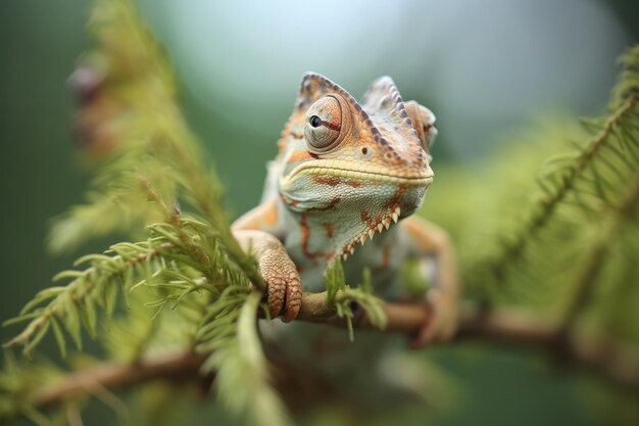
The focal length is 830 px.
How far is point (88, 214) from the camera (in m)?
0.232
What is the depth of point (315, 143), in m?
0.205
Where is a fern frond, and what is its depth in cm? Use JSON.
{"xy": [129, 273], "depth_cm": 17.7}
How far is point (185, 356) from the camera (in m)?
0.230
